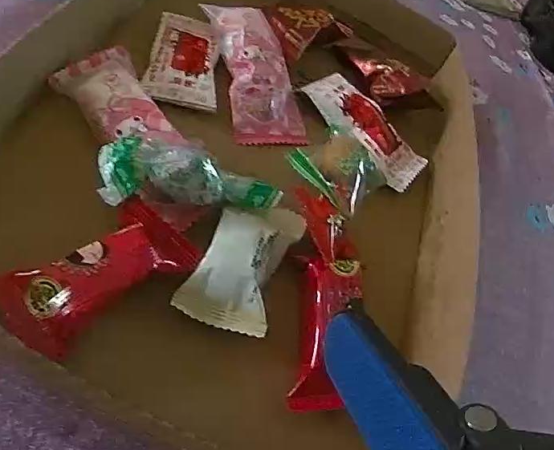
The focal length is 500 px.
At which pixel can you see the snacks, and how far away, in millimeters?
(183,176), 173 millimeters

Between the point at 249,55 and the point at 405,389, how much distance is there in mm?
189

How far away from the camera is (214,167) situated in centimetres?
17.9

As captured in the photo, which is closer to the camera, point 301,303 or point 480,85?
point 301,303

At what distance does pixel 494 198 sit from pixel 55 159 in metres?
0.253

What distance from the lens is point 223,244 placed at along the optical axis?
17.7 cm

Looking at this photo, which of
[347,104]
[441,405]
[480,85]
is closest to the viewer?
[441,405]

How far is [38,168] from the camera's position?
18.1 cm

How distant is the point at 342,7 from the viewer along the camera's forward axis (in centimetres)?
31.7

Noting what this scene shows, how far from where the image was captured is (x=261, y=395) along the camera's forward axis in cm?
17.0

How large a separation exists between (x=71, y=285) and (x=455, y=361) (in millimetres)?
138

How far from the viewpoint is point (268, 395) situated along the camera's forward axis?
0.170 m

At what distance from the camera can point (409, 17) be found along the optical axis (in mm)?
311

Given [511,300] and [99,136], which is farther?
[511,300]

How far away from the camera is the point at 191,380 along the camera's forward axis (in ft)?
0.532

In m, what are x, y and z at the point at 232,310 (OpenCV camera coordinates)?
(-0.015, 0.030, 0.172)

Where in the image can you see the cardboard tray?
(446,251)

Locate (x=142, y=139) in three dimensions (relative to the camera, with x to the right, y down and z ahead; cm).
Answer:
(-5.0, -3.2, 17.7)

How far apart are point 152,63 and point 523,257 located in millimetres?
240
